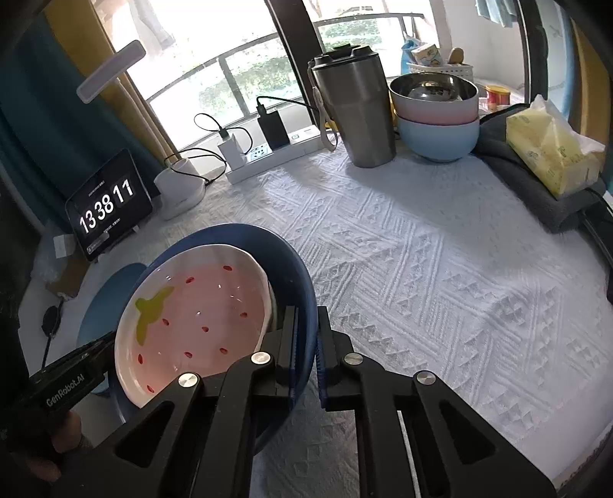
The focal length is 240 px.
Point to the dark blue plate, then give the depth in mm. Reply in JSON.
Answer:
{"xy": [295, 268], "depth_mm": 132}

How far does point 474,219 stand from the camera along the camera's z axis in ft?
0.633

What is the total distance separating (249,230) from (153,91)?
2173mm

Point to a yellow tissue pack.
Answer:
(552,149)

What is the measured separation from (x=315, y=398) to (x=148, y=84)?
2301 mm

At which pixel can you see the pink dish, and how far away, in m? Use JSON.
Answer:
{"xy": [199, 307], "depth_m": 0.168}

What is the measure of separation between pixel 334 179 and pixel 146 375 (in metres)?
0.309

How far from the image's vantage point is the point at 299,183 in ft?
1.106

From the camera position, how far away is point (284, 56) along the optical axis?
1.396 metres

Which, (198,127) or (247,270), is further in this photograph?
(198,127)

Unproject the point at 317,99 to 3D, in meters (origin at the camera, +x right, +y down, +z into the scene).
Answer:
(0.019, -0.201, 0.268)

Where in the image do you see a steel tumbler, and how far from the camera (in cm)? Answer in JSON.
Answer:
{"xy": [356, 111], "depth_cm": 24.7}

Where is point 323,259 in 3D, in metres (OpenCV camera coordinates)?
(0.020, 0.010, 0.231)

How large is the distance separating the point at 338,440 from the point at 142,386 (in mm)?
136

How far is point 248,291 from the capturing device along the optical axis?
15.6 cm

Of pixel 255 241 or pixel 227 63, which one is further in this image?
pixel 227 63

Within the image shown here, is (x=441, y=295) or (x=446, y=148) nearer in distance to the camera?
(x=441, y=295)

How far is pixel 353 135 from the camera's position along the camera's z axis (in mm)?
279

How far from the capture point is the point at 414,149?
26.7cm

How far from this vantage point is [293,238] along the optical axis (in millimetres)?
264

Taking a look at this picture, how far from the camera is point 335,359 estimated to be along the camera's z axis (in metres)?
0.079
